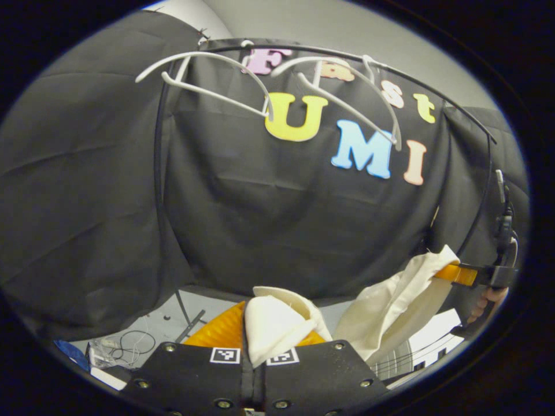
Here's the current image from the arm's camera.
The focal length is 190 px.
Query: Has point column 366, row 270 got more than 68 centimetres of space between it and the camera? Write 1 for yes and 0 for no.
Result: 1
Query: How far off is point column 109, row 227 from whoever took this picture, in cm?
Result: 57.2 centimetres
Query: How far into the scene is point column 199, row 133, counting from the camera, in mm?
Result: 757 millimetres
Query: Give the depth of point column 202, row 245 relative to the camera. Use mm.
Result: 922 millimetres
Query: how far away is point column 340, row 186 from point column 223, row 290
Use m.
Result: 0.989 metres
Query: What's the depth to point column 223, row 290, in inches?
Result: 41.0 inches
